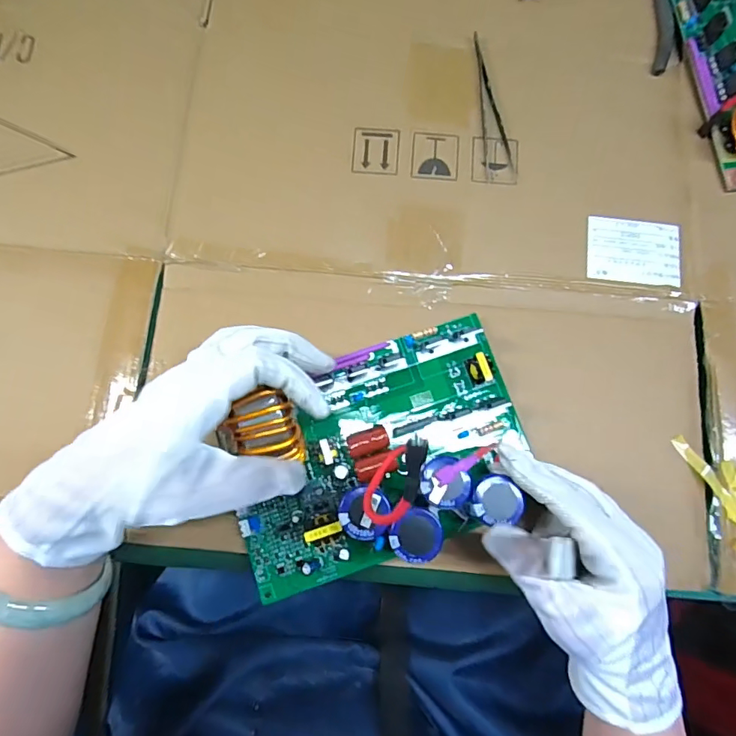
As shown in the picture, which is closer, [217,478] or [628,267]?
[217,478]

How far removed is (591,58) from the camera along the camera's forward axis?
1.311 ft

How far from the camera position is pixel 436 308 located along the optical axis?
14.05 inches

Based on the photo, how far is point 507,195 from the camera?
1.223ft

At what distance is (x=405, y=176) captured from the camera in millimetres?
375

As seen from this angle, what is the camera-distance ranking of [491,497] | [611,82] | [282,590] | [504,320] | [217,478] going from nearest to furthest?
[217,478] < [491,497] < [282,590] < [504,320] < [611,82]

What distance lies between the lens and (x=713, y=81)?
0.38m

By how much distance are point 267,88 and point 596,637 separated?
17.40 inches

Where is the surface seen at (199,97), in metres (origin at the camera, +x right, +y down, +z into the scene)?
(-0.137, -0.220, 0.393)

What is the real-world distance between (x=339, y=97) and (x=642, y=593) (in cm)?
39.9

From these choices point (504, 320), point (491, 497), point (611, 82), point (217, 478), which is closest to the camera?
point (217, 478)

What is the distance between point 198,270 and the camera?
357 mm

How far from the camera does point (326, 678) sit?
0.37 m

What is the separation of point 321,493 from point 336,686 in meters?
0.17

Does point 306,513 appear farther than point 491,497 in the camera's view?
Yes

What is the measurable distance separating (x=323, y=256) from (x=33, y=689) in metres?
0.32

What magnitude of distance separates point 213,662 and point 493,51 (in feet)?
1.74

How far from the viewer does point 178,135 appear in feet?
1.26

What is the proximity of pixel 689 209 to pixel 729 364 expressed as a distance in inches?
4.87

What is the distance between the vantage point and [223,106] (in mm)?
391

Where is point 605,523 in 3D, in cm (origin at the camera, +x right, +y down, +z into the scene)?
(12.8, 8.4, 26.1)

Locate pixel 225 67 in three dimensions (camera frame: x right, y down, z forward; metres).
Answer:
(-0.118, -0.247, 0.399)

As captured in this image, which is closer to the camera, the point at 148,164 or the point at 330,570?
the point at 330,570
